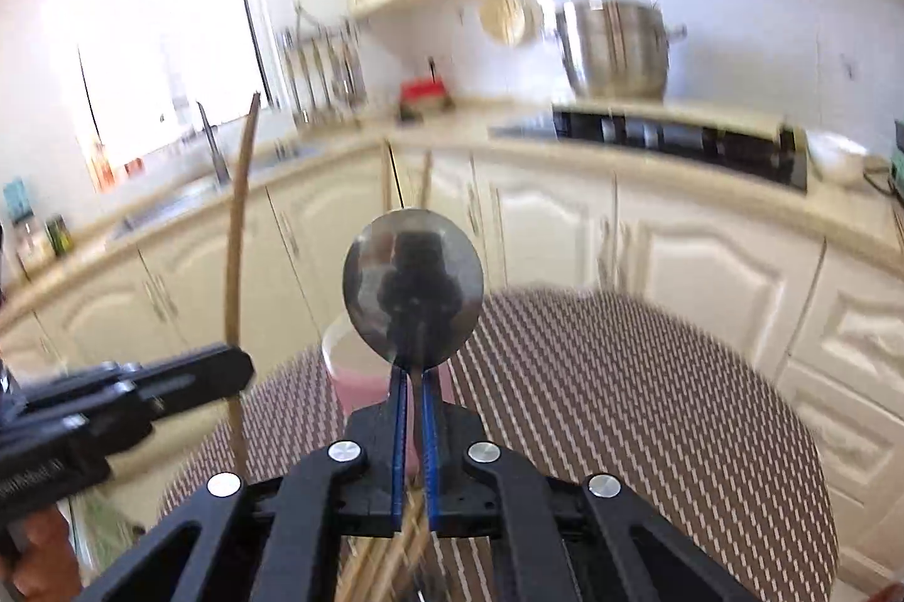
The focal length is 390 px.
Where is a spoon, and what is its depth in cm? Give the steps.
Location: (413, 282)
Opposite edges: (373, 350), (482, 294)
Apparent size = √((482 − 373)² + (350 − 294)²) = 123 px
True size ≈ 3.8 cm
Depth = focal length × true size ÷ apparent size = 390 × 3.8 ÷ 123 = 12.0 cm
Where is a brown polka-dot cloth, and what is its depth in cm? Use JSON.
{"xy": [587, 384], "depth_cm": 31.2}
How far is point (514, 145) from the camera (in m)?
0.81
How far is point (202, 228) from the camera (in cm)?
98.4
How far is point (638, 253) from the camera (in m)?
0.65
